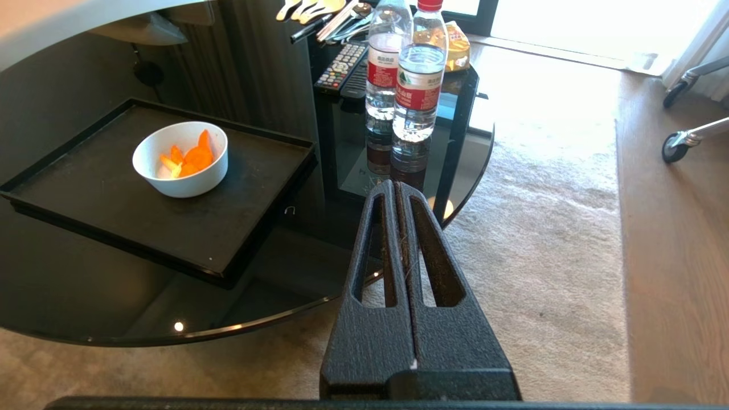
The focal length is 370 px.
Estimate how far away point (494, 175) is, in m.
1.183
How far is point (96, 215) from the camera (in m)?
0.478
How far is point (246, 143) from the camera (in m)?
0.573
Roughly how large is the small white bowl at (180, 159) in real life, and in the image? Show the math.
True size ≈ 12.3 cm
Edge pixels: (132, 161), (227, 158)
Size in the image = sqrt((227 - 132)^2 + (161 - 158)^2) = 95 px
